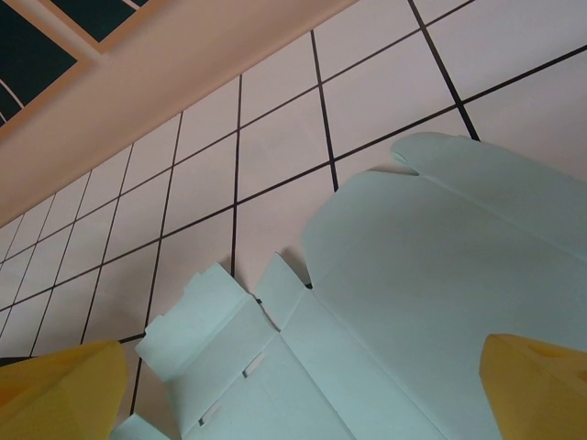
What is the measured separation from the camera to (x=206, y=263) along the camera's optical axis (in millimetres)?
319

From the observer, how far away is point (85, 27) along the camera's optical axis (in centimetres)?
42.2

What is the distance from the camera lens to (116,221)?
44.8cm

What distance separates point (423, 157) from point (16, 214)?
2.510 feet

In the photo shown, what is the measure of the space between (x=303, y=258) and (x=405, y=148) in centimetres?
10.8

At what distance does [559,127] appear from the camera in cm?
20.7

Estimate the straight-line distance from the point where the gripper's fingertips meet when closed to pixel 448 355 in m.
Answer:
0.125

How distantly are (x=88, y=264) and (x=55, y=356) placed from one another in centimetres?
40.4

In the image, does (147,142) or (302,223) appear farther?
(147,142)

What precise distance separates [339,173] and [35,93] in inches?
18.32

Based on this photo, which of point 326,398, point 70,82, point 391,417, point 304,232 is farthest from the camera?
point 70,82

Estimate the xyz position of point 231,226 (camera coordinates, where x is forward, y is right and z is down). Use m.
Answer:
(0.324, -0.055, 0.003)

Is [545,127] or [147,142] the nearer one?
[545,127]

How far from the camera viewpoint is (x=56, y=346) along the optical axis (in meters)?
0.391

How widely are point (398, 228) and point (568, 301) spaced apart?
9.5 cm

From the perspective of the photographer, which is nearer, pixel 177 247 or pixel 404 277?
pixel 404 277

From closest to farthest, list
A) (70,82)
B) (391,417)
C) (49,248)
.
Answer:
(391,417) < (70,82) < (49,248)

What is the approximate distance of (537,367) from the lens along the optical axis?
7.2cm

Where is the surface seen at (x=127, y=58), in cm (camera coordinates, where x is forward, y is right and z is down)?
(45.5, -20.9, -21.0)

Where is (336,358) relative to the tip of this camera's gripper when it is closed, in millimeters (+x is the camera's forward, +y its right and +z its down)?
(123, 24, 47)

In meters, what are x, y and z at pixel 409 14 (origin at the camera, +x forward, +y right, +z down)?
(0.324, 0.105, -0.189)

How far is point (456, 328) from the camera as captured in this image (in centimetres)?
18.9

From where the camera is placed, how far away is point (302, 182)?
0.300 metres

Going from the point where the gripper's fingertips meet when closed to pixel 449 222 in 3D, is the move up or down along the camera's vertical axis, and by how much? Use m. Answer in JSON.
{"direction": "up", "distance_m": 0.035}

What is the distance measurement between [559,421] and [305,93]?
13.14 inches

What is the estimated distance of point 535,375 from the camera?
2.85 inches

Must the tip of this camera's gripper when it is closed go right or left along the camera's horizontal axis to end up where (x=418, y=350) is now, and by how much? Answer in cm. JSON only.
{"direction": "right", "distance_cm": 6.5}
